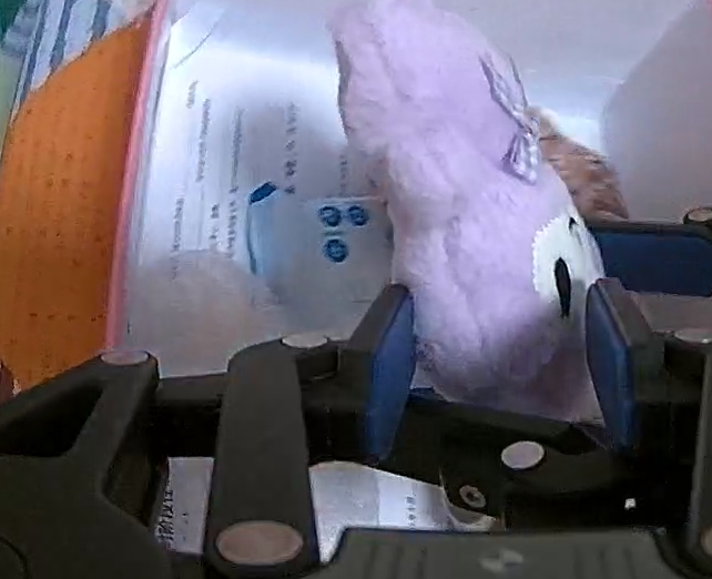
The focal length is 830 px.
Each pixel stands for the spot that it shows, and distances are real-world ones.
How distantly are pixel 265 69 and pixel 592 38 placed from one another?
0.134 metres

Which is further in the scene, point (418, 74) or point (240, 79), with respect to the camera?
point (240, 79)

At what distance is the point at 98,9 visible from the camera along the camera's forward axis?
32.7 cm

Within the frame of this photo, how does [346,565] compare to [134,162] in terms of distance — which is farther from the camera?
[134,162]

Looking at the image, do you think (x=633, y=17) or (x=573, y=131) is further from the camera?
(x=573, y=131)

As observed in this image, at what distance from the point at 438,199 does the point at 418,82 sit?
0.072 ft

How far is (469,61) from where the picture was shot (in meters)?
0.154

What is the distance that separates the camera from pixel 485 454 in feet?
0.461

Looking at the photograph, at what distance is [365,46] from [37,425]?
93 mm

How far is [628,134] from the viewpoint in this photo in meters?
0.340

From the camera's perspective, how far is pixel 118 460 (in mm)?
81

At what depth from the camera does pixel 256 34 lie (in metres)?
0.317

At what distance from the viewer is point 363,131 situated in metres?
0.152

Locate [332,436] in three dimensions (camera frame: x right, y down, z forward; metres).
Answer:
(-0.004, 0.021, 0.115)

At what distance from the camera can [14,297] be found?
0.872 feet

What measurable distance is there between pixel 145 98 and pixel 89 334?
10.2 cm

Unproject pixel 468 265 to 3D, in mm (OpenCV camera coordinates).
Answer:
(21, -4, 152)

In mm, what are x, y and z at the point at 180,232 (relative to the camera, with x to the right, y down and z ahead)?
(-62, -18, 287)

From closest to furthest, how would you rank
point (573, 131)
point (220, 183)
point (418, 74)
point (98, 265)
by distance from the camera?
point (418, 74) → point (98, 265) → point (220, 183) → point (573, 131)

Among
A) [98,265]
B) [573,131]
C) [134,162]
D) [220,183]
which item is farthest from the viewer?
[573,131]

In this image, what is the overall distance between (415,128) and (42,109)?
19.8 centimetres

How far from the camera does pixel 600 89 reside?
345mm

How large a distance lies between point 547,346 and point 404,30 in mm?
66
